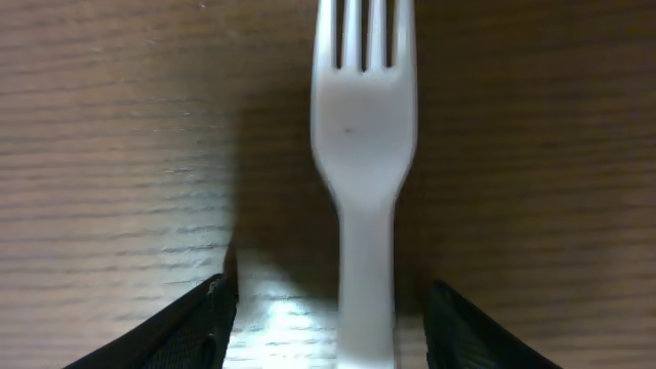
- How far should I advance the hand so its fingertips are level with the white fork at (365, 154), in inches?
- 0.3 in
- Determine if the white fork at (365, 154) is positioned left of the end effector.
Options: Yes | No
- No
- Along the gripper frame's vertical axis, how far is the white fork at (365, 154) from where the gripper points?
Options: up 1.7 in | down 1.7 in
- up 1.7 in
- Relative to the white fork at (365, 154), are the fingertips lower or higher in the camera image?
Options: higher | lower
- lower
